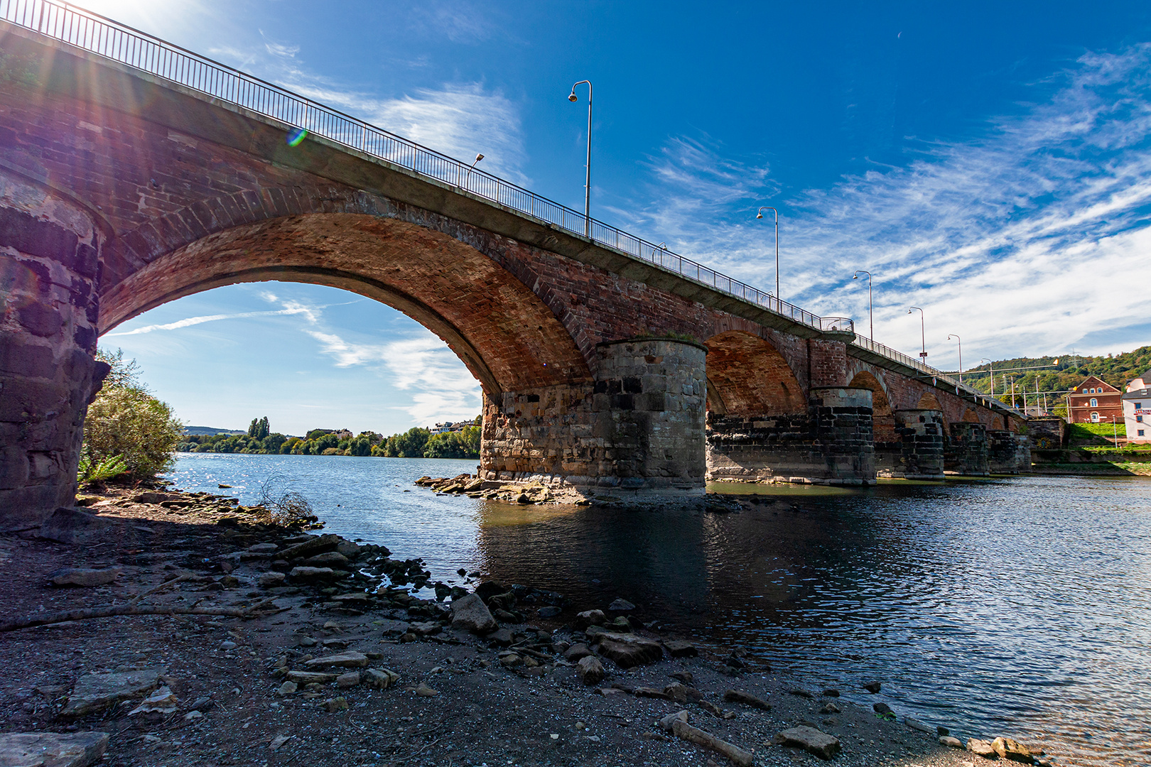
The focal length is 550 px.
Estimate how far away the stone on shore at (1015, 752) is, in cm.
332.0
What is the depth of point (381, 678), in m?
3.63
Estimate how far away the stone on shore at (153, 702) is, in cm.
296.5
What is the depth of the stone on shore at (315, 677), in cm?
353.3
